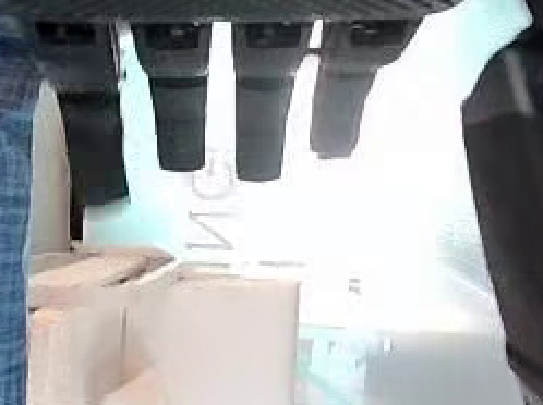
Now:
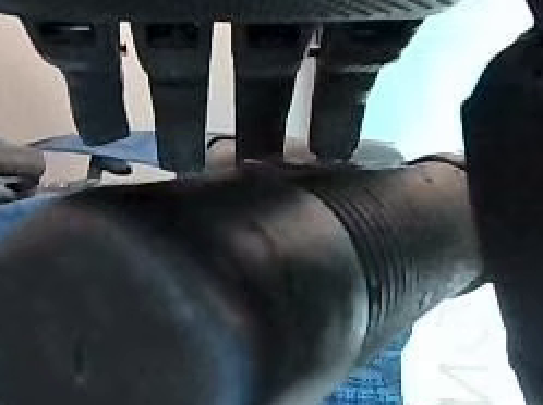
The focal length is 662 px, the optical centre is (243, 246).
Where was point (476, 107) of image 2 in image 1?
on the gripper
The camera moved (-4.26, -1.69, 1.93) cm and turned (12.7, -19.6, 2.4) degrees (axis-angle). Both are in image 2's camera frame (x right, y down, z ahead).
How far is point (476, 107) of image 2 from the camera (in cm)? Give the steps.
Same point in image 1: it moves with the camera, so can't triangulate
Depth by eye ≈ 7.0 cm
